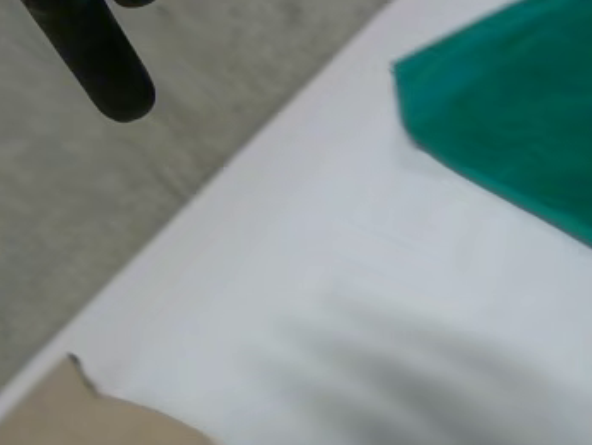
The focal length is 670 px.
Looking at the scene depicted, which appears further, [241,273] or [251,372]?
[241,273]

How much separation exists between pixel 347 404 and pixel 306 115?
15.14 inches

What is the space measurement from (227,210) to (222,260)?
0.08 meters

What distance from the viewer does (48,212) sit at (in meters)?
0.60

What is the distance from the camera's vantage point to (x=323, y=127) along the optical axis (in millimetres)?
582

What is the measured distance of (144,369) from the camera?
44.5 centimetres

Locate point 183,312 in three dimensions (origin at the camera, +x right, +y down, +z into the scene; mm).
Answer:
(-78, 63, 474)

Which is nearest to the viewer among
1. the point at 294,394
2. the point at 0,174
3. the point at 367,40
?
the point at 294,394

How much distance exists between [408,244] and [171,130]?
35.0 cm

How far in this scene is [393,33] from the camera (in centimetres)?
65.9

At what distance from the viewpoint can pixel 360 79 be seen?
615mm

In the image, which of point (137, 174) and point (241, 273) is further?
point (137, 174)

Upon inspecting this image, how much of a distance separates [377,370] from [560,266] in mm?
94

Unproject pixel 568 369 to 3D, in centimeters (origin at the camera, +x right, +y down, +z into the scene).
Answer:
(10.2, 5.5, 24.7)

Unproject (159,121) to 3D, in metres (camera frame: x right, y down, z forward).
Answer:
(-0.129, -0.096, 0.642)

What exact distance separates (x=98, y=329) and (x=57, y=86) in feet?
0.71

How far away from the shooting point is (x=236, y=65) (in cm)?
67.4

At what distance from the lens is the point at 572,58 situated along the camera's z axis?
401 millimetres

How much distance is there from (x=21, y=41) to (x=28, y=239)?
0.556ft

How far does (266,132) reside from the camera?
678 millimetres

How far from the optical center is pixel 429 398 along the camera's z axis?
277mm

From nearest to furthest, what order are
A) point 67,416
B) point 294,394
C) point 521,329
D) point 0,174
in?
point 521,329 → point 294,394 → point 67,416 → point 0,174
